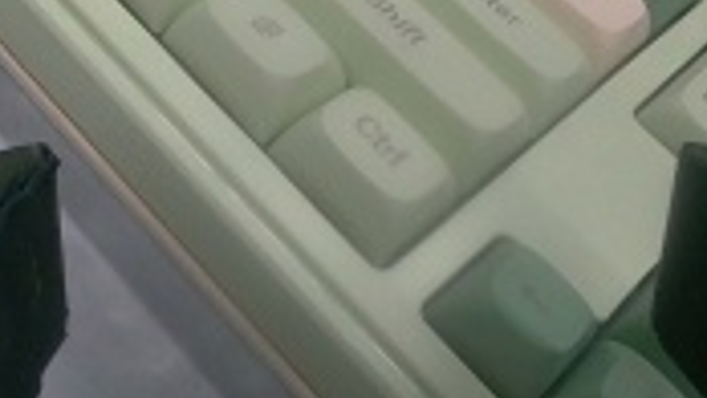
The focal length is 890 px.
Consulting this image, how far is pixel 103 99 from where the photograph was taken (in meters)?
0.12

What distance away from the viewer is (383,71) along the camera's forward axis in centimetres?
13.1

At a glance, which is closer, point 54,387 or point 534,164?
point 54,387

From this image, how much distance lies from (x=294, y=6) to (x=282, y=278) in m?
0.04

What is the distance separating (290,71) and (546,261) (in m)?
0.04

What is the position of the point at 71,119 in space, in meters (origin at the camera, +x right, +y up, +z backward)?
(-0.043, 0.012, -0.132)

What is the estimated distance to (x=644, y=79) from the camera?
15.5cm

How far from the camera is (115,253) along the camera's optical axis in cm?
13.0

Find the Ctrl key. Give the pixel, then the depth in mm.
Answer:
(379, 160), 120 mm

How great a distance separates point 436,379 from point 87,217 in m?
0.06

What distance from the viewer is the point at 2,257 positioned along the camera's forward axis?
75 mm

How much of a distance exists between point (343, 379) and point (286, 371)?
11 mm

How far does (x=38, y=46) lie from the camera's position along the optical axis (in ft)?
0.42

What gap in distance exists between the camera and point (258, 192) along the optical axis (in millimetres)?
119

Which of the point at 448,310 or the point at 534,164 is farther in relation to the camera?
the point at 534,164

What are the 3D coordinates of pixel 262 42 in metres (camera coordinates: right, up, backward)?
(-0.013, 0.022, -0.124)

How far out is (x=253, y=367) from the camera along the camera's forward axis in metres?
0.13
